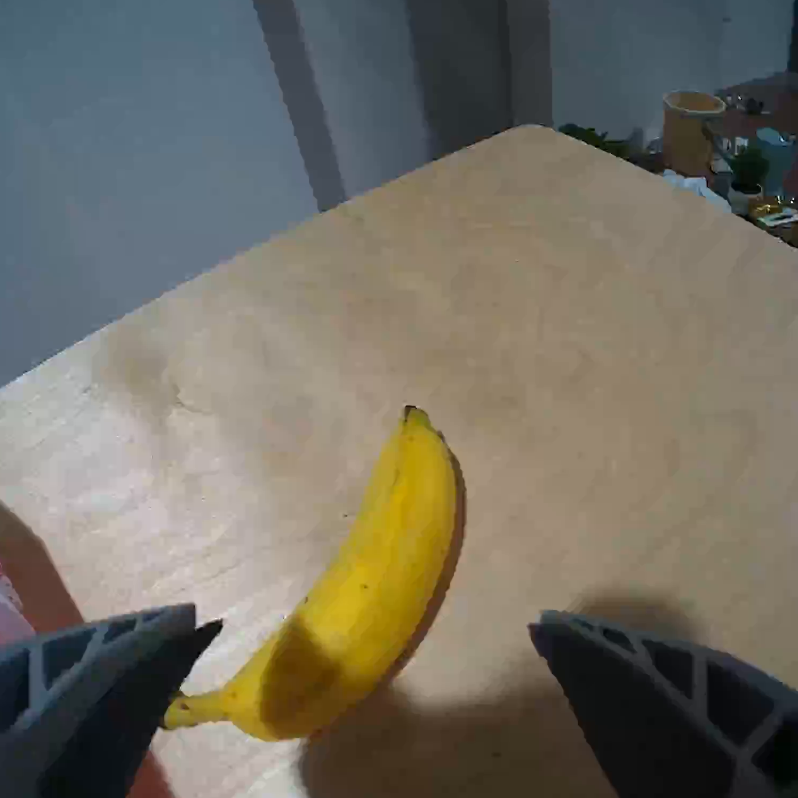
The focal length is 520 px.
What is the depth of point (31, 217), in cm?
113.9
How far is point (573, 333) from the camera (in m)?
0.245
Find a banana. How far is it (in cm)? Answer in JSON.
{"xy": [332, 651], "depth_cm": 15.4}
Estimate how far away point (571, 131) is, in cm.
135.6
